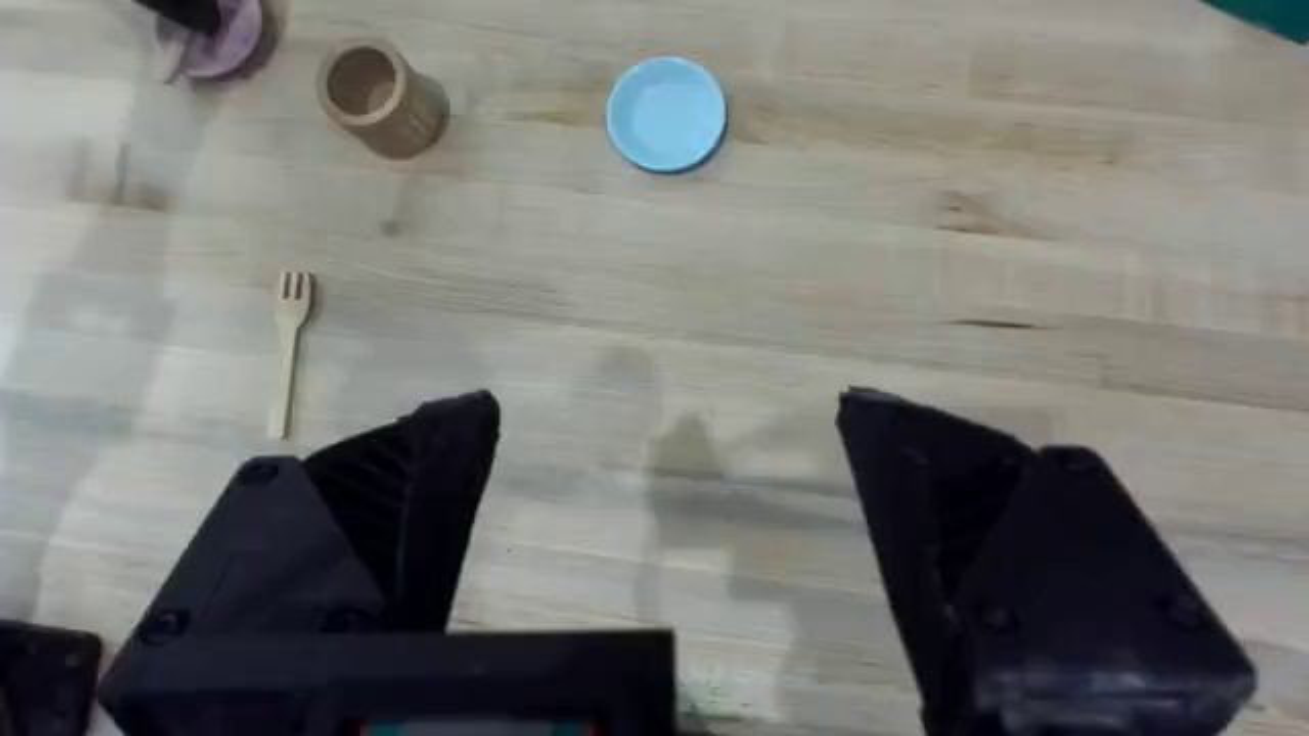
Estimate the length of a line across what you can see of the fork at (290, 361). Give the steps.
Physical size ≈ 10.7 cm
Opposite edges: (287, 430), (295, 273)
Apparent size = sqrt((295 - 287)^2 + (430 - 273)^2) = 157 px
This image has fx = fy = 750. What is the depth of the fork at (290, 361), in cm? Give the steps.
Depth = focal length * physical size / apparent size = 750 * 10.7 / 157 = 51.1 cm
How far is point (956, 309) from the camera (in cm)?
48.2
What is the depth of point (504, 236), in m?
0.506
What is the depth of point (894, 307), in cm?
48.4
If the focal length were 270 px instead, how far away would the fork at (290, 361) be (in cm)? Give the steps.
Depth = focal length * physical size / apparent size = 270 * 10.7 / 157 = 18.4 cm
